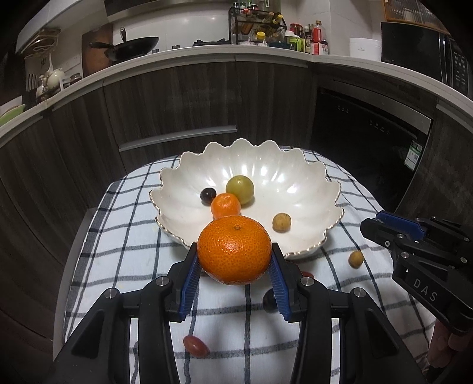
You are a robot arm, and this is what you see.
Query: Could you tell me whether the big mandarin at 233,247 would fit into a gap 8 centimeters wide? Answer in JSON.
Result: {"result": true}
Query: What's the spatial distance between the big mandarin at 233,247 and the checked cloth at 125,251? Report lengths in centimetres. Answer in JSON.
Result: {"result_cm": 22.5}
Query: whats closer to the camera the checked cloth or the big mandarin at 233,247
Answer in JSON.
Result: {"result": "big mandarin"}
